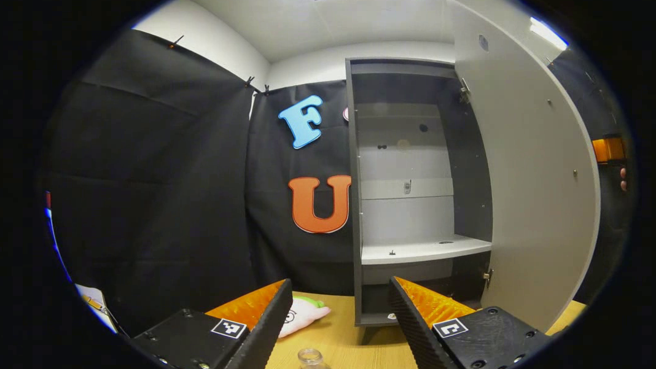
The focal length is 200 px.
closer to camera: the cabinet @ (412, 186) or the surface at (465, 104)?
the surface at (465, 104)
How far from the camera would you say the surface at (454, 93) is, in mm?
roughly 486 mm
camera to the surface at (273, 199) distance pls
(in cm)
roughly 91.2 cm
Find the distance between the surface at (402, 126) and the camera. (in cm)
roughly 66.9 cm
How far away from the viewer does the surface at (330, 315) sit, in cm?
roughly 56.6 cm
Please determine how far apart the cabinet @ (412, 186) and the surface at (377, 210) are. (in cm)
roughly 15.8 cm
